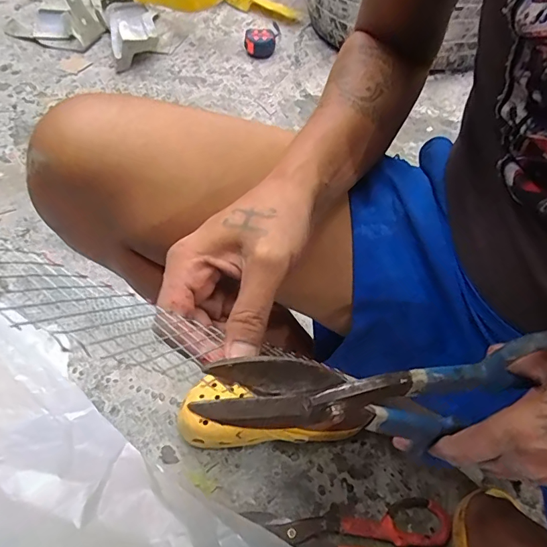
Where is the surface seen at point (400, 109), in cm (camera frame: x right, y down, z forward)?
(11.3, -14.6, 38.5)

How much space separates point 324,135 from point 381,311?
15.7cm

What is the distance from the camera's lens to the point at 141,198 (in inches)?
11.67

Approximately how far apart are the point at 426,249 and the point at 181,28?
1193 millimetres

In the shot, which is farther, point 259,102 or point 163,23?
point 163,23

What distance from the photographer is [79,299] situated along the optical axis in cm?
75.1

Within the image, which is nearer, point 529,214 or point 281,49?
point 529,214

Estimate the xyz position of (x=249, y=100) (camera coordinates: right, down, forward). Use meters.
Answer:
(-0.058, -0.421, 1.055)

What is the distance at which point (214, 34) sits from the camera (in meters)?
1.236

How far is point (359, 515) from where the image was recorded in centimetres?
56.3

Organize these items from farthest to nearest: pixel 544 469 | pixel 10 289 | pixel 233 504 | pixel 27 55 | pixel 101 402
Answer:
pixel 27 55
pixel 10 289
pixel 101 402
pixel 233 504
pixel 544 469

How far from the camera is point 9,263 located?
79.3cm

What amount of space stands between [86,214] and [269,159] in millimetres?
141

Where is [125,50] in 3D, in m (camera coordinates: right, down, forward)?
(-0.378, -0.567, 1.102)

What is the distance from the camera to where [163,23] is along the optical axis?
127.1 centimetres

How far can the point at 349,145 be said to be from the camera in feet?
1.074

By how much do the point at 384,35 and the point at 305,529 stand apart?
0.552 m

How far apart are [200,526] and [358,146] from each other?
0.410 m

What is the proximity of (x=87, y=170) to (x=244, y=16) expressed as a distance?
121.7 centimetres

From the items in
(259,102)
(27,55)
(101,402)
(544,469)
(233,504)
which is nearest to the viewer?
(544,469)

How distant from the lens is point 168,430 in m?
0.627

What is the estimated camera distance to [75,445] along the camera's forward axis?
51.0cm

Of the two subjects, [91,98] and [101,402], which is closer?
[91,98]
